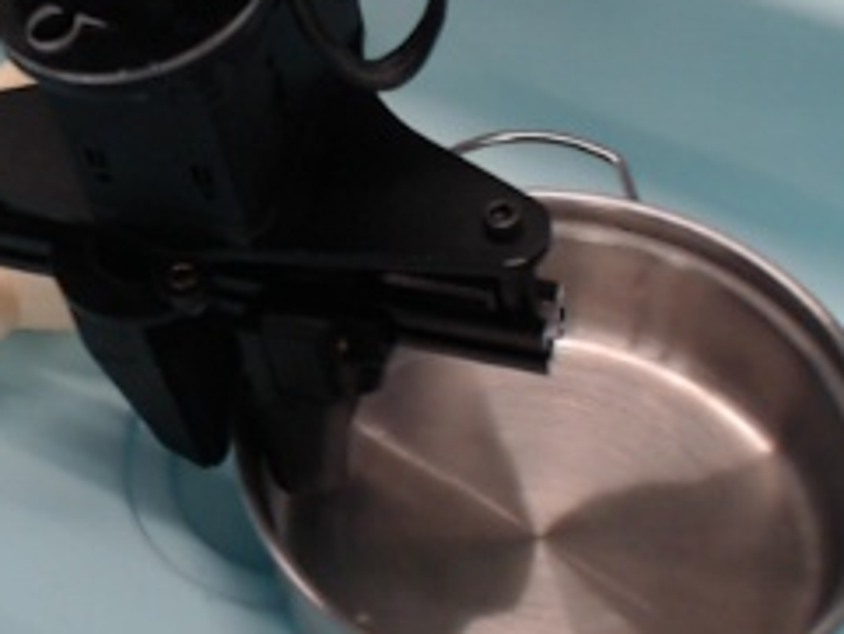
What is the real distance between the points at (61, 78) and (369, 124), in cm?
5.9
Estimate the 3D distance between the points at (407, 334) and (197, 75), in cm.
6.8
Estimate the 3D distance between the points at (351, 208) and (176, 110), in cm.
3.4
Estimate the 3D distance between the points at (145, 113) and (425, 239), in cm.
4.3
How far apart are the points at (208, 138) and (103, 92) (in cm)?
2.1
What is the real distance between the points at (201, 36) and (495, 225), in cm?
5.5
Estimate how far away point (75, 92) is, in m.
0.272
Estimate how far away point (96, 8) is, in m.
0.271
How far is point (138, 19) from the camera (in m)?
0.268
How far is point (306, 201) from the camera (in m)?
0.304
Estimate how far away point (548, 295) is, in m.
0.305
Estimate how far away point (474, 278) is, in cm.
31.0
